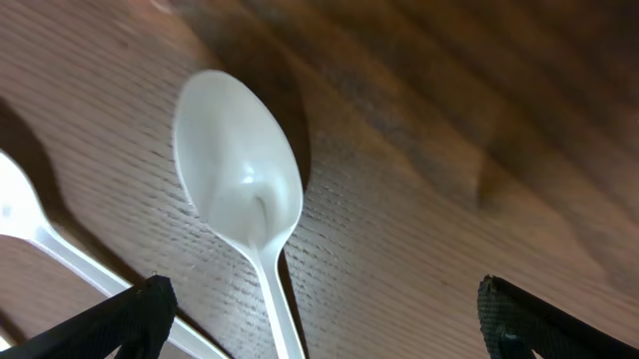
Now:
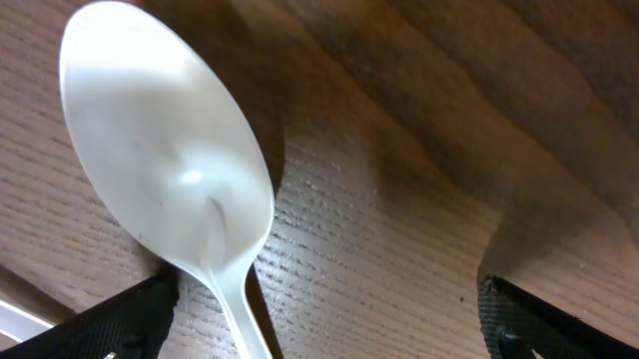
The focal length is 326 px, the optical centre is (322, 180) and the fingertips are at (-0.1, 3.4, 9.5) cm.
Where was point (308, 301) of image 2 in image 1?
[323, 280]
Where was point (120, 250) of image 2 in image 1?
[187, 234]
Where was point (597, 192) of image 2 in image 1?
[544, 200]
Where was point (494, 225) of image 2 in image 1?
[468, 224]
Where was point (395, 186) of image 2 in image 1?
[391, 191]
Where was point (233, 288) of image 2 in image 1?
[269, 263]
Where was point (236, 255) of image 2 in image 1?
[273, 238]
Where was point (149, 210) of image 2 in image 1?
[212, 202]
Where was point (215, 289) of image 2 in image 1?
[256, 263]
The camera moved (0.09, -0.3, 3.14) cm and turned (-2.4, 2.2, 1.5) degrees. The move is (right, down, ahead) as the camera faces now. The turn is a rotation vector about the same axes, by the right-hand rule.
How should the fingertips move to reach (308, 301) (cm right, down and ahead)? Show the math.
Same point in image 1: (323, 280)
Lens distortion: small
Corrected for the turn = (323, 280) rotated by (2.4, -2.2, -1.5) degrees = (313, 265)
Parallax in y = 265 - 301 = -36 px
Pixels from centre = 265 - 180 = 85 px
Depth = (focal length × move down - pixels from centre × move ahead) / parallax = (326 × (-0.3) - 85 × 3.14) / (-36) = (-97.8 - 266.9) / (-36) = -364.7 / (-36) = 10.1 cm
Right of the camera = (x - centre x) × depth / focal length = (308 - 322) × 10.1 / 326 = -0.4 cm
Down from the camera = (y - centre y) × depth / focal length = (301 - 180) × 10.1 / 326 = 3.7 cm
Offset = (right, down, depth) - fingertips = (-0.4, 3.7, 10.1) - (-0.1, 3.4, 9.5) = (-0.3, 0.3, 0.6) cm
Between the fingers? yes
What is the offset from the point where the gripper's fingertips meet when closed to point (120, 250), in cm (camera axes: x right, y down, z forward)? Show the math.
Same point in image 1: (187, 234)
Lens distortion: small
Corrected for the turn = (187, 234) rotated by (2.4, -2.2, -1.5) degrees = (174, 225)
Parallax in x = 174 - 120 = 54 px
Pixels from centre = 174 - 322 = -148 px
Depth = (focal length × move right - pixels from centre × move ahead) / parallax = (326 × 0.09 - (-148) × 3.14) / 54 = (29.34 - (-464.72)) / 54 = 494.06 / 54 = 9.1 cm
Right of the camera = (x - centre x) × depth / focal length = (120 - 322) × 9.1 / 326 = -5.6 cm
Down from the camera = (y - centre y) × depth / focal length = (250 - 180) × 9.1 / 326 = 2.0 cm
Offset = (right, down, depth) - fingertips = (-5.6, 2.0, 9.1) - (-0.1, 3.4, 9.5) = (-5.5, -1.4, -0.4) cm
Between the fingers? no
